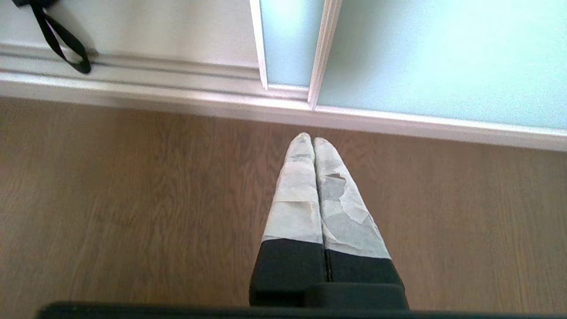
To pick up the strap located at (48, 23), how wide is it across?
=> 5.4cm
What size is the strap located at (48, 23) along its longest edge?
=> 16.4cm
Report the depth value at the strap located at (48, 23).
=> 64.9cm
